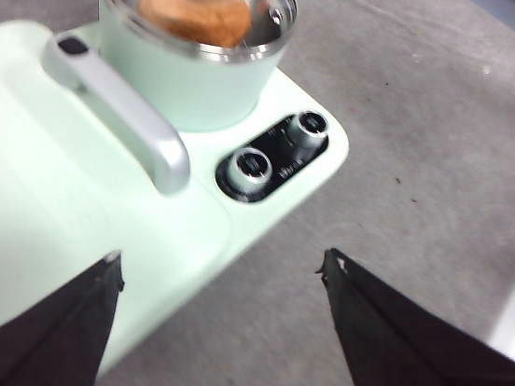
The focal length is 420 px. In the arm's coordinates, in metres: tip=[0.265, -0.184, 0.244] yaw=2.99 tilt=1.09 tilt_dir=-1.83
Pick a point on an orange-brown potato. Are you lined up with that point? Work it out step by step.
Orange-brown potato: at (195, 14)
Where the gripper would land if lowered straight down: below the picture
Error right in the picture ≈ -0.010 m
Error up in the picture ≈ 0.246 m
Picture right, in the arm's axes = (cos(yaw), sin(yaw)) = (cos(2.99), sin(2.99)) = (-0.989, 0.151)
Picture up, in the arm's axes = (-sin(yaw), cos(yaw)) = (-0.151, -0.989)
Move = error right × picture right + error up × picture up = -0.010 × (-0.989, 0.151) + 0.246 × (-0.151, -0.989) = (-0.027, -0.245) m
Target = tip + move = (0.265, -0.184) + (-0.027, -0.245) = (0.238, -0.429) m
Distance to move = √((-0.027)² + (-0.245)²) = 0.246 m
Lined up (within 0.02 m)? 0.246 ≥ 0.02, so no
